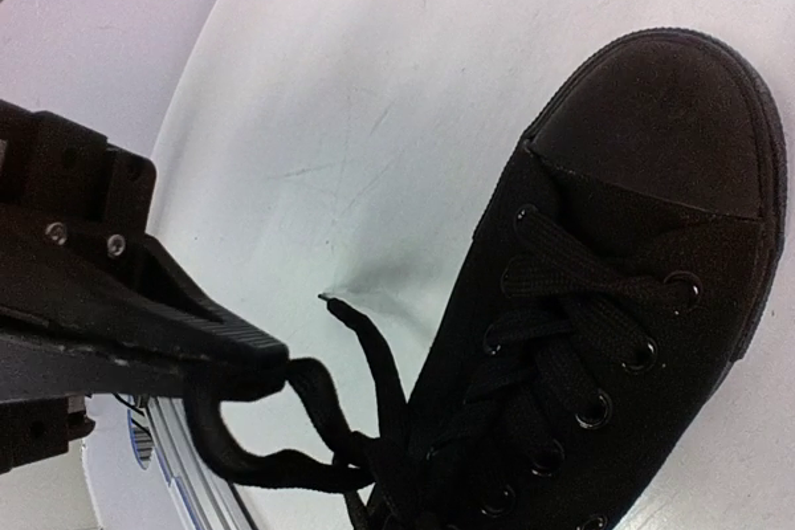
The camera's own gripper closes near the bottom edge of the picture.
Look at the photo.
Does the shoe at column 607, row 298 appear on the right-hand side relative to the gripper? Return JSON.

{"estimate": true}

